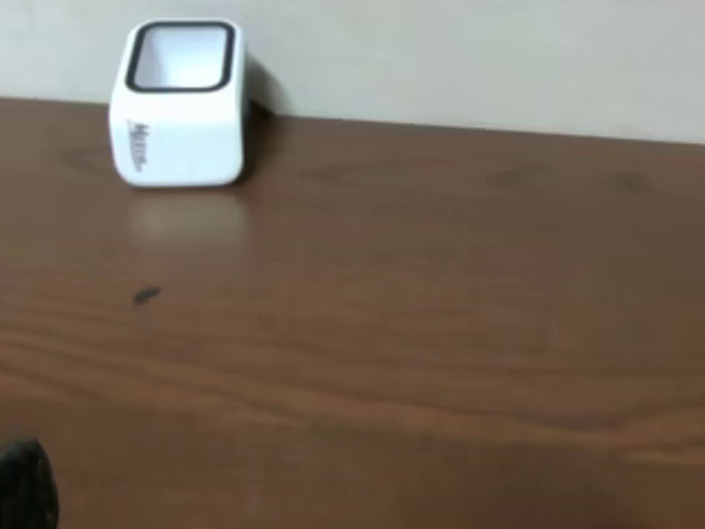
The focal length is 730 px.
deeper of the surface at (198, 339) and the surface at (495, 10) ... the surface at (495, 10)
distance camera to the surface at (193, 131) ... 19 in
line length the surface at (495, 10) to the surface at (198, 339) ... 13 in
measured depth of the surface at (119, 28) ... 24 in
viewer distance to the surface at (556, 467) ... 12 in
depth of the surface at (41, 527) ... 4 in
lens-to-surface at (160, 465) distance ... 12 in
